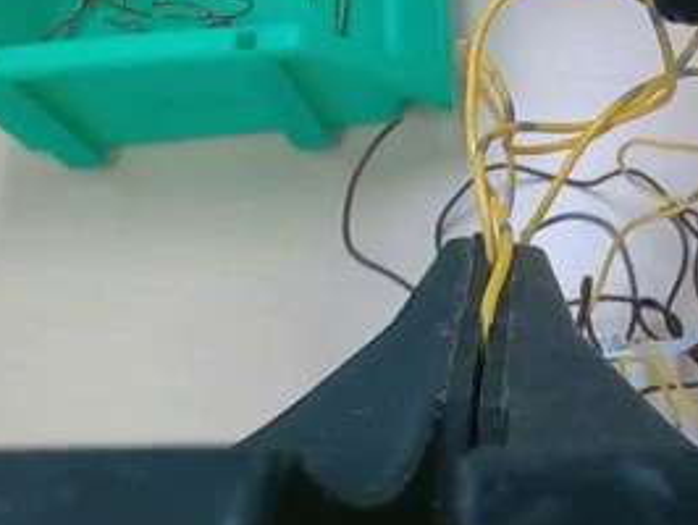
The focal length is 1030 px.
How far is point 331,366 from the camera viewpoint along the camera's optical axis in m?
0.368

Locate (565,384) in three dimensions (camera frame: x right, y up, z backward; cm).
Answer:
(1.9, -1.1, -9.0)

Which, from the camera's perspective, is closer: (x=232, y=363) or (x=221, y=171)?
(x=232, y=363)

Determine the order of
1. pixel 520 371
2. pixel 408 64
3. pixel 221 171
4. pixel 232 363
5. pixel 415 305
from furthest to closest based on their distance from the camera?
pixel 221 171 → pixel 232 363 → pixel 408 64 → pixel 415 305 → pixel 520 371

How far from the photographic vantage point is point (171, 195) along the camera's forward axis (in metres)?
0.406

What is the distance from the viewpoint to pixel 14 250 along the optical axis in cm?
41.6

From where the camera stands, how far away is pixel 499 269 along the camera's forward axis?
12.8 centimetres

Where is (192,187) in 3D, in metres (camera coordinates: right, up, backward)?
(-0.058, 0.029, -0.405)

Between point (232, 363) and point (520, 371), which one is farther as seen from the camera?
point (232, 363)

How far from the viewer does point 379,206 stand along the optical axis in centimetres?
38.2

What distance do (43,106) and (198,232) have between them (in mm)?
70

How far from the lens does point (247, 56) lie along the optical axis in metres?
0.324

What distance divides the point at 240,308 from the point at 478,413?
0.300 m

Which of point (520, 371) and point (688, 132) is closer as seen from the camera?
point (520, 371)

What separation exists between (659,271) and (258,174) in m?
0.154

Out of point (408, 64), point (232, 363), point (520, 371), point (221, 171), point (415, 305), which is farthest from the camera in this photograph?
point (221, 171)

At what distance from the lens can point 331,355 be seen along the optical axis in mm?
369

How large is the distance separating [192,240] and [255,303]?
0.036 metres

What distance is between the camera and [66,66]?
33.8cm

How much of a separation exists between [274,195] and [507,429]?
1.042ft

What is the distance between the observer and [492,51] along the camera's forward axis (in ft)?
1.276

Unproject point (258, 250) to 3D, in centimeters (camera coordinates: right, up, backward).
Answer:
(-3.2, 0.5, -38.9)

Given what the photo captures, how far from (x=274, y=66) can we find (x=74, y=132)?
0.095 m
